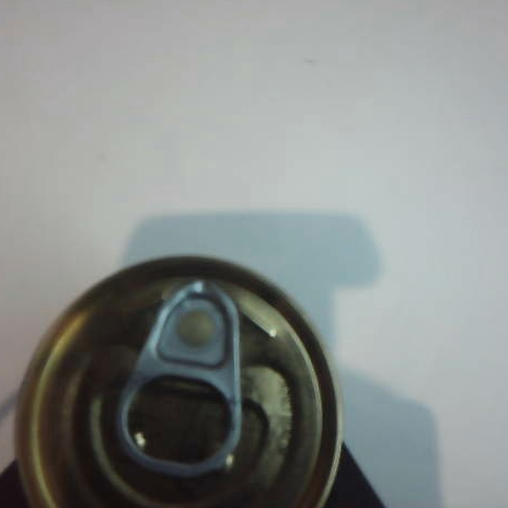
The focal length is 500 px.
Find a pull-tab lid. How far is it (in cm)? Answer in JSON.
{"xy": [179, 389], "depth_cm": 8.6}
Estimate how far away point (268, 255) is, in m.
0.166
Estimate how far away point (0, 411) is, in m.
0.160
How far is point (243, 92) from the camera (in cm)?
18.4
